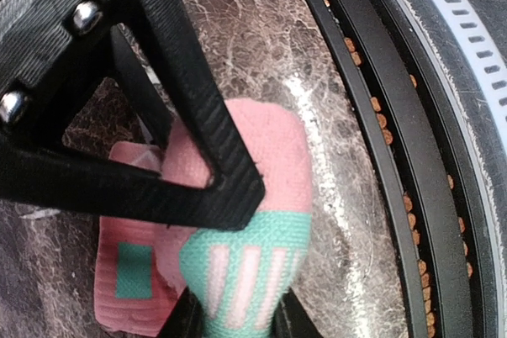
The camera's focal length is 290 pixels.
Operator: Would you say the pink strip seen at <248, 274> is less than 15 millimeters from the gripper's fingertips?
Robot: no
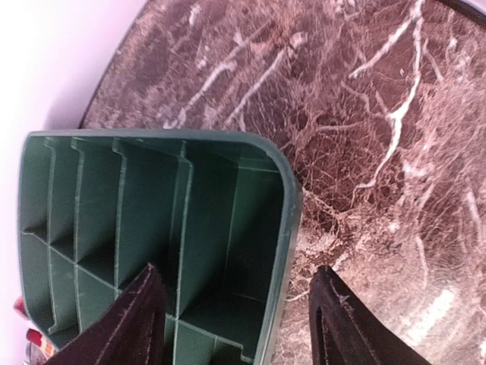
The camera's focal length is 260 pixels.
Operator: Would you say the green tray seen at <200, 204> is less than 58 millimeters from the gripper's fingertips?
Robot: no
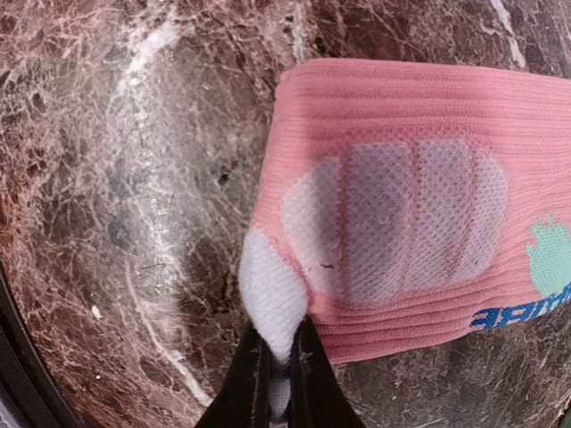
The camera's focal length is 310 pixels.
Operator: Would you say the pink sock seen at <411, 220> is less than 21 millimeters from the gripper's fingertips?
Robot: no
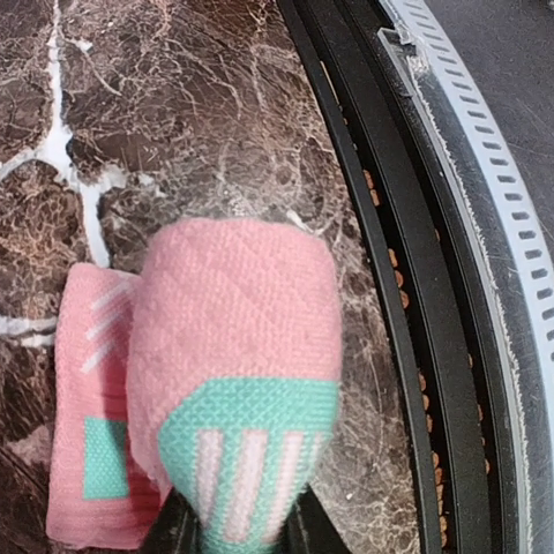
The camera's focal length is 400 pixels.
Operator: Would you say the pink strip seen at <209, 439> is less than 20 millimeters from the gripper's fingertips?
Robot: no
